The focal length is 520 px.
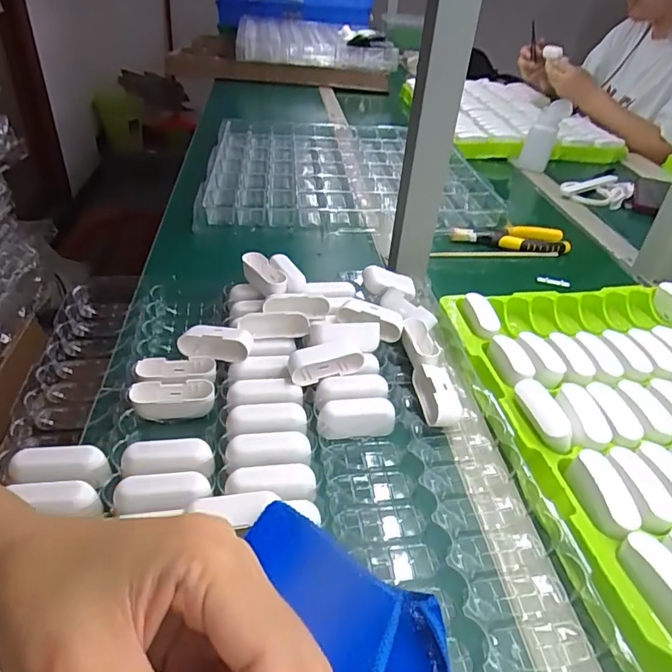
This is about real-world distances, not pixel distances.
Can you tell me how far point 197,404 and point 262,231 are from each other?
37.5 cm

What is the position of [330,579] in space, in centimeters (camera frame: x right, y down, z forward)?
(-0.3, 13.5, 28.3)

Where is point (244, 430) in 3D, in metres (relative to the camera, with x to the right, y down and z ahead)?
(-0.071, 0.073, 0.395)

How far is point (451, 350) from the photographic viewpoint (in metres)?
0.50

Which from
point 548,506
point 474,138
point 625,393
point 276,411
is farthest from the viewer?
point 474,138

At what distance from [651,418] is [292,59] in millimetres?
1317

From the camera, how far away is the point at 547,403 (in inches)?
16.88

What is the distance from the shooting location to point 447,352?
0.51m

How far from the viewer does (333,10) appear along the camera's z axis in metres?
1.71

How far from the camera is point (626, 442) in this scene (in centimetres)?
41.1

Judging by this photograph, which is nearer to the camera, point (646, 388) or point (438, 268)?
point (646, 388)

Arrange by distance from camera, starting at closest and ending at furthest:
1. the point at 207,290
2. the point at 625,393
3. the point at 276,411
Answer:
1. the point at 276,411
2. the point at 625,393
3. the point at 207,290

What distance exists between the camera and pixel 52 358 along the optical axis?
1.501ft

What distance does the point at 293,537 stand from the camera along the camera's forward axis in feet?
0.94

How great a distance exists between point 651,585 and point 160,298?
1.585ft

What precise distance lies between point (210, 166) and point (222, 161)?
63 mm

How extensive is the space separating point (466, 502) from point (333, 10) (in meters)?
1.79

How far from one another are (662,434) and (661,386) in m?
0.07

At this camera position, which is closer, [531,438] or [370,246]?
[531,438]

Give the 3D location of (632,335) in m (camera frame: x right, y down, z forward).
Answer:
(0.300, -0.001, 0.524)

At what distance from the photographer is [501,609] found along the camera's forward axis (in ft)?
1.05

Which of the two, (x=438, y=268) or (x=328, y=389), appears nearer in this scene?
(x=328, y=389)

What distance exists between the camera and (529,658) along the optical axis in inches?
11.74
